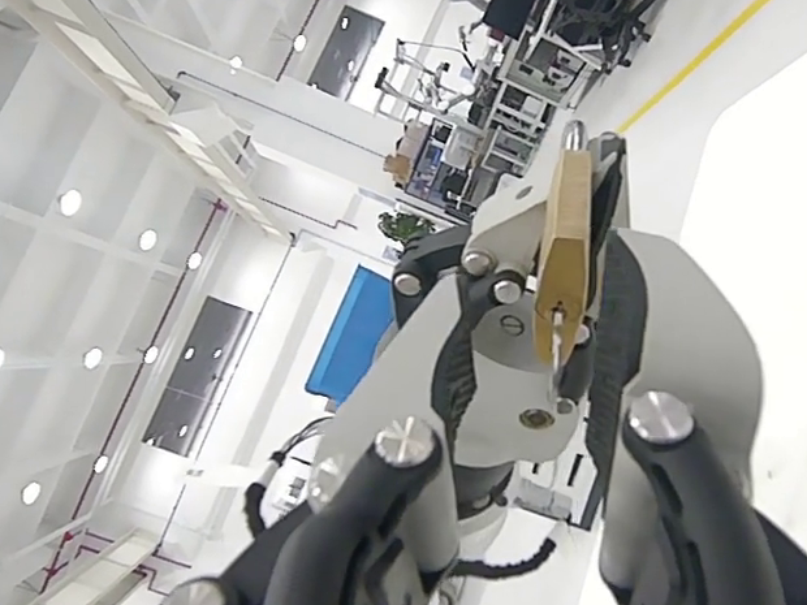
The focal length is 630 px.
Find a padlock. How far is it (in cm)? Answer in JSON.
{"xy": [568, 246], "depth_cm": 13.6}
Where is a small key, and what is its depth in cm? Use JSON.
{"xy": [557, 357], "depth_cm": 15.6}
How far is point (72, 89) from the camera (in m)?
3.724
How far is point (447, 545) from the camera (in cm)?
8.7
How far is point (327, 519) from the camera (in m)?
0.077
